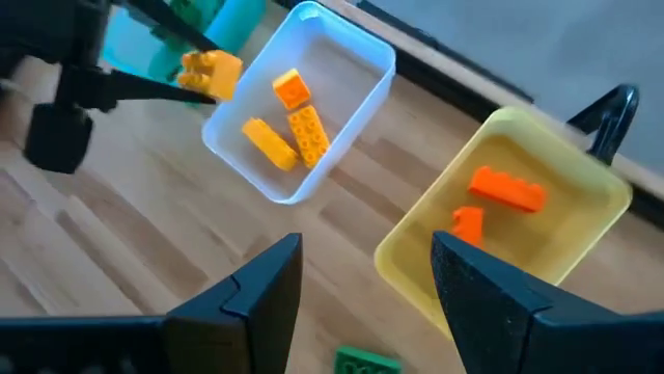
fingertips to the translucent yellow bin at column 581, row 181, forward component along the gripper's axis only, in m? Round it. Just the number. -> 0.19
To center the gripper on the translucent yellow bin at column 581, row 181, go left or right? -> right
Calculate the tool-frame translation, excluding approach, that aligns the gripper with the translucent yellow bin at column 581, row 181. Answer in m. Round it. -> right 0.21, then down 0.05
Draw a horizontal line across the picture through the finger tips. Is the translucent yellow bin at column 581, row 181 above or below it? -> above
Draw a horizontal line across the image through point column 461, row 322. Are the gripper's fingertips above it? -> yes
